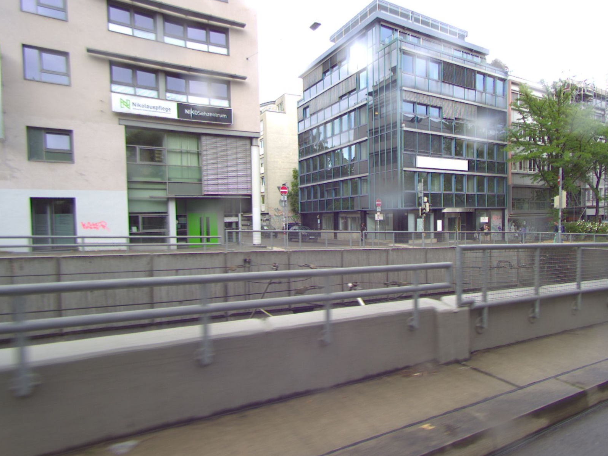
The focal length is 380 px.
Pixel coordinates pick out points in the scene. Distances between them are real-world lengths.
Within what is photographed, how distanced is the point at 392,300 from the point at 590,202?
4080cm

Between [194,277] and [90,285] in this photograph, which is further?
[194,277]

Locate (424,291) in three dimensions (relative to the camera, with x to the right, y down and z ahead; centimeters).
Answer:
(478, 242, 1469)

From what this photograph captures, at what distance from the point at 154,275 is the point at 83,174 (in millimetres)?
12409

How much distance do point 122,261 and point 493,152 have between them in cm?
3595

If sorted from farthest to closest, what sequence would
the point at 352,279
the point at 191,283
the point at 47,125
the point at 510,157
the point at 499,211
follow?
the point at 499,211 > the point at 510,157 > the point at 47,125 > the point at 352,279 > the point at 191,283

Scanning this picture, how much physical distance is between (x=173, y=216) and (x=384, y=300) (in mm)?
13771

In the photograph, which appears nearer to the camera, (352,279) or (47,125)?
(352,279)

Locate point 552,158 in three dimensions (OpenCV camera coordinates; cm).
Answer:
(2244, -606, 3305)

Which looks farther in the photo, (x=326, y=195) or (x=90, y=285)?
(x=326, y=195)

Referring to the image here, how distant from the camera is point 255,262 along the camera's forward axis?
446 inches

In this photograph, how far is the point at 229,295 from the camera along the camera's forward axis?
36.0ft

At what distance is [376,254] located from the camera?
13.5m

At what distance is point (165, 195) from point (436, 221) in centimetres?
2228

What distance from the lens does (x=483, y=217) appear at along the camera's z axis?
35.8 metres

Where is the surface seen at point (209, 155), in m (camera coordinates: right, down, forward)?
(-5.66, -4.20, 22.83)

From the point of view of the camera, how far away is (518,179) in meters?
38.6

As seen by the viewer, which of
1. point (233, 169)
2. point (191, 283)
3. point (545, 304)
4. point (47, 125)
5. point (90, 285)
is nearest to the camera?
point (545, 304)

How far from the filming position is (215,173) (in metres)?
23.0

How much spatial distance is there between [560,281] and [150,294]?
9.19 m

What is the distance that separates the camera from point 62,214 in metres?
19.6

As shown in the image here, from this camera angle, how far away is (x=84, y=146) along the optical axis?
764 inches

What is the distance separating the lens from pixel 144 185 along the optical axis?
2118 cm
